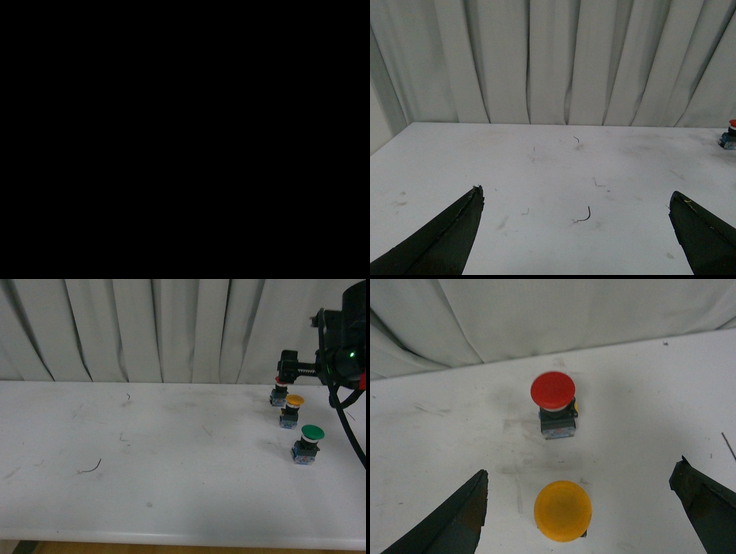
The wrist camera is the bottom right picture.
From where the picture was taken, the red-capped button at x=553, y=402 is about 18.4 centimetres away.
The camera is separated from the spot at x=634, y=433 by 24.3 centimetres.
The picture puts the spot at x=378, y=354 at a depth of 24.8 centimetres.
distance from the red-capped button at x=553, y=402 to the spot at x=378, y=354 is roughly 21.1 centimetres
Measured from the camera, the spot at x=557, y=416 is 20.7 centimetres away.
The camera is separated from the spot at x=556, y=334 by 26.4 centimetres.
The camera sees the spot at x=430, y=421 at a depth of 27.0 centimetres.
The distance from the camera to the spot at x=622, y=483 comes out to 22.0 centimetres.
